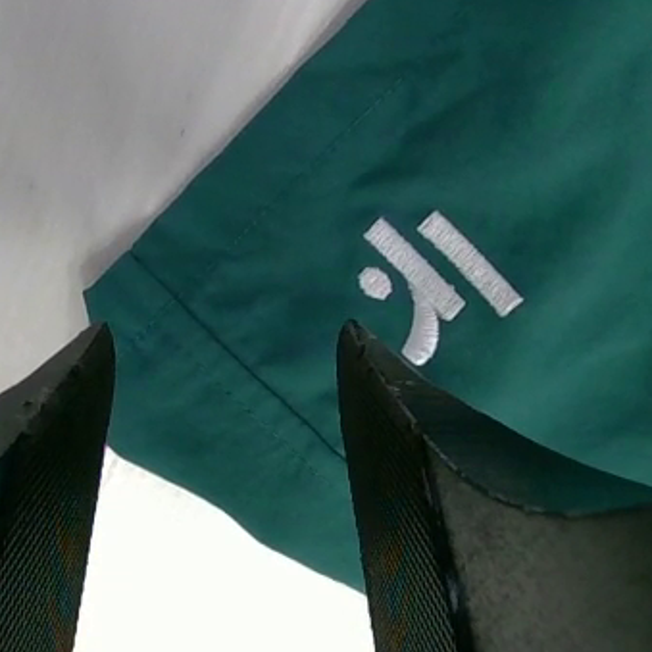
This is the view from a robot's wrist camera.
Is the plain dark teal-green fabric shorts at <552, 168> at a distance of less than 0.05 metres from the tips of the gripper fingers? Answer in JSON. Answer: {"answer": false}
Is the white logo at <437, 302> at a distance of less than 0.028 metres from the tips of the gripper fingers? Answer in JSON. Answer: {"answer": false}
